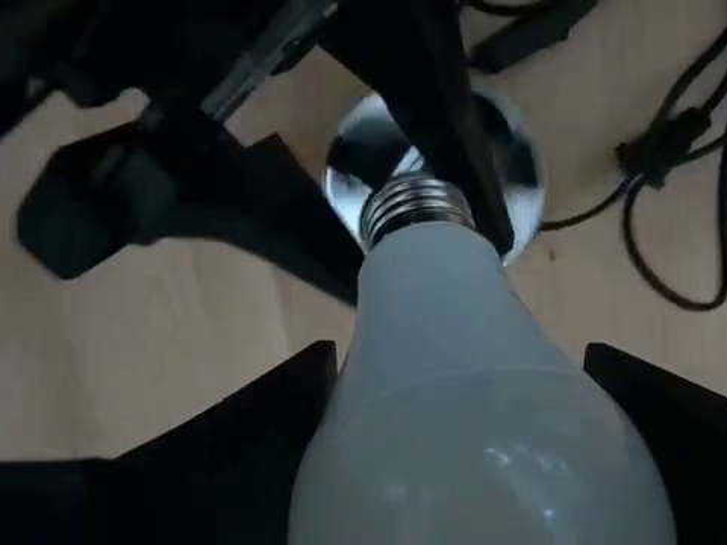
[request] Give me the range from the camera to point [530, 294]. No need to be exact.
[reply] 0.24 metres
[request] Tell me if point [515, 270] is beyond 0.31 metres from the camera. Reply YES or NO.
[reply] NO
[request] What depth would a depth sensor at the camera report for point [430, 448]? No need to be exact.
[reply] 0.06 metres
[request] How far from the camera would you say the silver socket at [509, 158] is? No need to be exact.
[reply] 0.21 metres
[request] Camera-to-point [336, 271] range? No need to be exact.
[reply] 0.15 metres
[request] How far is the silver socket at [509, 158] away from point [336, 271]? No need to be exact.
[reply] 0.11 metres
[request] Taking depth into account, what's the distance between point [20, 152] and point [430, 448]? No need to be exact.
[reply] 0.29 metres
[request] camera to point [20, 152] longer than camera to point [84, 74]? Reply YES or NO.
[reply] YES
